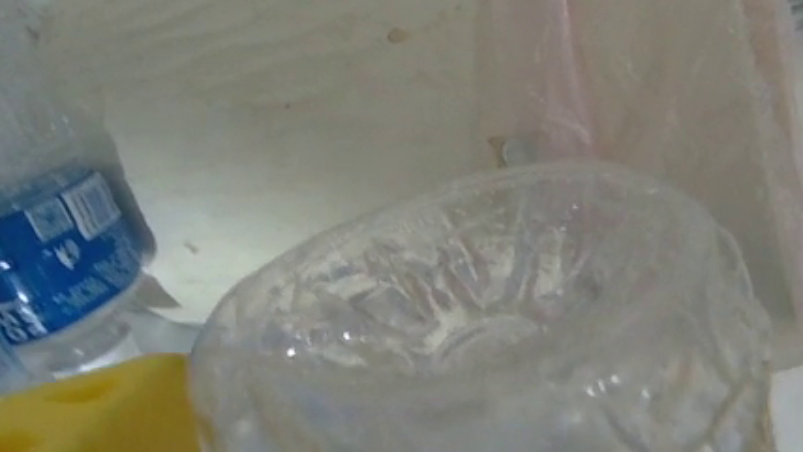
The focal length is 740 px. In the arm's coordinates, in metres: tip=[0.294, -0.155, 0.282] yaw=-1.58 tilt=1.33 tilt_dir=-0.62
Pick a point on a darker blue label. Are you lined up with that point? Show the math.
Darker blue label: pixel (45, 252)
Where the gripper would land if it went straight down: left of the picture
Offset right in the picture ≈ 0.070 m
Offset up in the picture ≈ 0.063 m
Picture right, in the arm's axes = (cos(yaw), sin(yaw)) = (cos(-1.58), sin(-1.58)) = (-0.009, -1.000)
Picture up, in the arm's axes = (-sin(yaw), cos(yaw)) = (1.000, -0.009)
Move = offset right * picture right + offset up * picture up = 0.070 * (-0.009, -1.000) + 0.063 * (1.000, -0.009) = (0.062, -0.071) m
New position = tip + move = (0.294, -0.155) + (0.062, -0.071) = (0.356, -0.226) m
Distance to move = sqrt(0.062^2 + (-0.071)^2) = 0.094 m
Lined up (within 0.02 m)? 0.094 >= 0.02, so no
